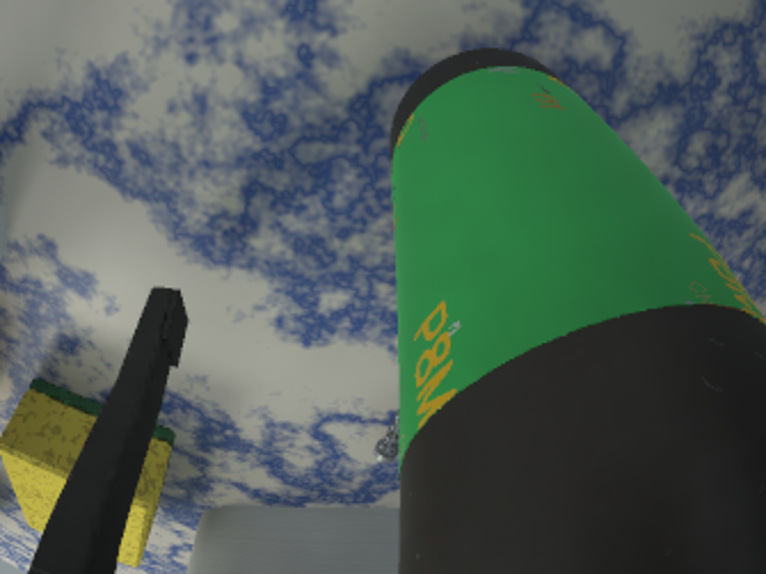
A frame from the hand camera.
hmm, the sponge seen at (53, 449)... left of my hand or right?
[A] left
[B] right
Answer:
A
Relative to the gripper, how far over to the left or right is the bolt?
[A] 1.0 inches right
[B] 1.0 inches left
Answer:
A
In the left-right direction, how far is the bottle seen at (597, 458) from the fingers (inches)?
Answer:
0.7 inches right
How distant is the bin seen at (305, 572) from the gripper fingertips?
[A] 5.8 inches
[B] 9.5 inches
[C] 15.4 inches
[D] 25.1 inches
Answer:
A
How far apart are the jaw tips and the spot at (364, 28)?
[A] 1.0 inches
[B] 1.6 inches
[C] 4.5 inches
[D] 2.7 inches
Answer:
D
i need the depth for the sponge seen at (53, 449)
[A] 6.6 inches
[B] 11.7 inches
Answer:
A
